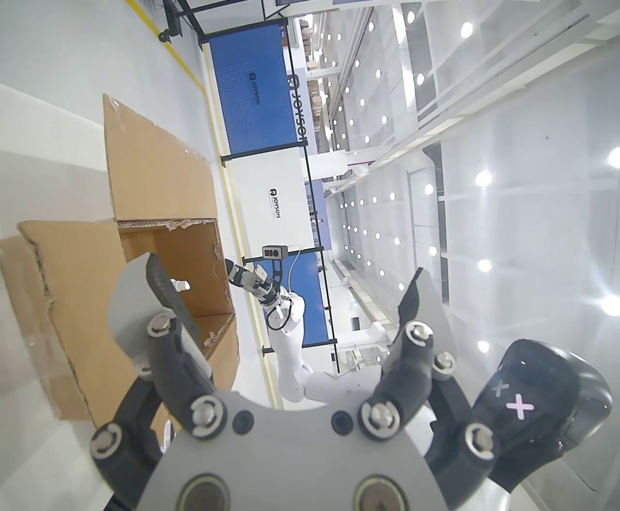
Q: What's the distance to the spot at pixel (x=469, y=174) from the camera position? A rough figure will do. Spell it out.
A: Four hundred fourteen centimetres
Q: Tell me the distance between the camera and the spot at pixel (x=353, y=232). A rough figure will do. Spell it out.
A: Seven hundred sixty centimetres
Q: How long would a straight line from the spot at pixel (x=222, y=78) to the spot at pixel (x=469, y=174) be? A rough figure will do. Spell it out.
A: Four hundred thirty-nine centimetres
